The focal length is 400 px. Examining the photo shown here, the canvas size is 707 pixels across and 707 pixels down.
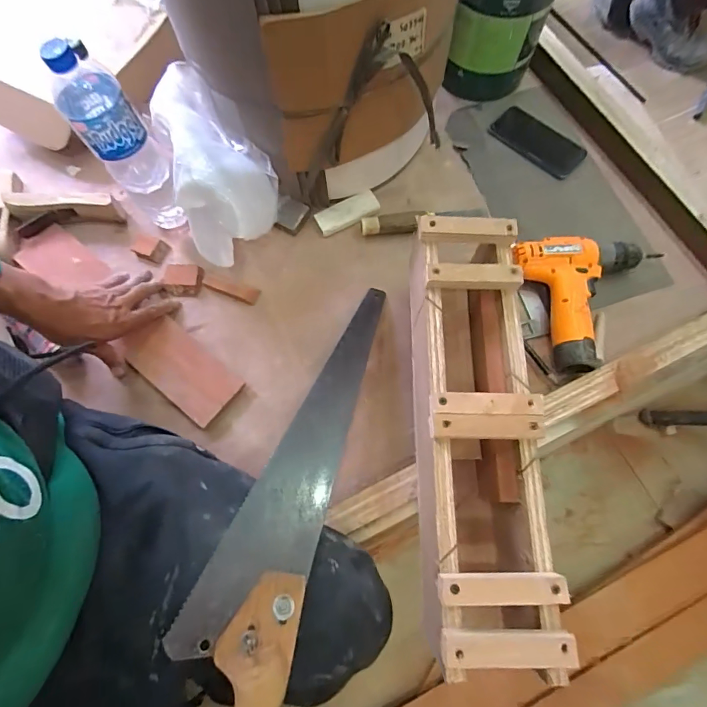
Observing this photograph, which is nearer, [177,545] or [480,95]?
[177,545]

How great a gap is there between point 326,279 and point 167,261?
0.251 m

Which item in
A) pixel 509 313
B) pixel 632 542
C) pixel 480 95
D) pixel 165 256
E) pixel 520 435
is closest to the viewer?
pixel 520 435

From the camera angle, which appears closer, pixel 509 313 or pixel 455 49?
pixel 509 313

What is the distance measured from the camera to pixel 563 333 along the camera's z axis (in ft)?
1.734

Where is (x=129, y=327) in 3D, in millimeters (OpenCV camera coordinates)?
(-305, -35, 550)

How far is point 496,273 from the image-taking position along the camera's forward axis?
1.368ft

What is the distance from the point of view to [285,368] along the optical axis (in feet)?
1.912

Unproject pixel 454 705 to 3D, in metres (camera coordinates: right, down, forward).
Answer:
(0.174, 0.608, 0.697)

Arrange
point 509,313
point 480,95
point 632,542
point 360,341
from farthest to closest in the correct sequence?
point 632,542, point 480,95, point 360,341, point 509,313

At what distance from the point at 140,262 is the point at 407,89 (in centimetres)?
46.1

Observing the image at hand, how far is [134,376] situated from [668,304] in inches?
30.52

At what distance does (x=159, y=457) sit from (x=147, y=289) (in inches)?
10.90

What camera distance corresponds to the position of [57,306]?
473 millimetres

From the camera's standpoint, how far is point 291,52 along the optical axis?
411 millimetres

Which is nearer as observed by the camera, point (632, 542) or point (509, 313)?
point (509, 313)

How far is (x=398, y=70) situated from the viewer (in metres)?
0.483

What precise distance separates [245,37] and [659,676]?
1087 millimetres

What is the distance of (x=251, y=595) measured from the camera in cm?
36.2

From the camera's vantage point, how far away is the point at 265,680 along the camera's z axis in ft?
1.065

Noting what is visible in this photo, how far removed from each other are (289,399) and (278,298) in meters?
0.163

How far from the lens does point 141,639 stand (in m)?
0.368

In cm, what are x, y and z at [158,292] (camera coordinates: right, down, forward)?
(-29.2, -9.1, 60.5)
